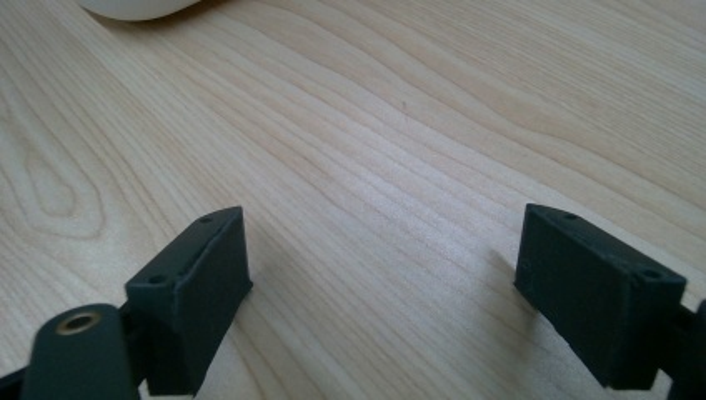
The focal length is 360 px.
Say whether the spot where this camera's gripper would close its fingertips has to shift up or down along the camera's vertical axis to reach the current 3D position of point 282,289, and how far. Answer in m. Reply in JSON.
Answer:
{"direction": "down", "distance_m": 0.019}

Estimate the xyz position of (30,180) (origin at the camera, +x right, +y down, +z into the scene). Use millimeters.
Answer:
(-109, -6, 122)

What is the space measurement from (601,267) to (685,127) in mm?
111

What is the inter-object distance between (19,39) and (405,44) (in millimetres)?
167

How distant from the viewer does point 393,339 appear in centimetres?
9.7

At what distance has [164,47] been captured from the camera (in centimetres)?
15.4

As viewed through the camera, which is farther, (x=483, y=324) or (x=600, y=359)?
(x=483, y=324)

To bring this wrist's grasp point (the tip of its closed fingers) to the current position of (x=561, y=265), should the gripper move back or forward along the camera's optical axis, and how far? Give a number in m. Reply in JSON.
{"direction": "back", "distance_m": 0.039}

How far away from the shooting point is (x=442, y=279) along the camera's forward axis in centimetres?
10.5

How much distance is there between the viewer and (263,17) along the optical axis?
0.538 feet

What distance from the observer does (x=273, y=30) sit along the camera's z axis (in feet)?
0.523

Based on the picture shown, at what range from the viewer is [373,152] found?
12.7cm

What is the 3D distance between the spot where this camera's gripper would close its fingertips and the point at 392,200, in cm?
0.9

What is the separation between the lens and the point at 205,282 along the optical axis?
0.220 feet

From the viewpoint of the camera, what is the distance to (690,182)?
12.1 cm

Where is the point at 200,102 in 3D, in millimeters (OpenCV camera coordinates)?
(-58, -37, 139)

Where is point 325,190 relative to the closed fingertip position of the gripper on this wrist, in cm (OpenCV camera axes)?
(-1.8, -0.9, 0.7)

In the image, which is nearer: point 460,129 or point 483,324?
point 483,324

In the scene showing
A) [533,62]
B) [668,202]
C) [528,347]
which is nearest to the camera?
[528,347]

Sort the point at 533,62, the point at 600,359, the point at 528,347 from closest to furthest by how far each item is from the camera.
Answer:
the point at 600,359 → the point at 528,347 → the point at 533,62

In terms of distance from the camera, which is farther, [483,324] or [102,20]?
[102,20]

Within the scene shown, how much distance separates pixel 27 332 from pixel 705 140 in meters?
0.225

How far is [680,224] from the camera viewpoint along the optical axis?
11.4 centimetres

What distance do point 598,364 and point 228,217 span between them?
0.257 ft

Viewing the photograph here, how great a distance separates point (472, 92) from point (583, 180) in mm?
51

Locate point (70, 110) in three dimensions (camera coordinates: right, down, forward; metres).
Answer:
(-0.108, -0.034, 0.137)

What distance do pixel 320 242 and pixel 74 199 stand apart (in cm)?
8.4
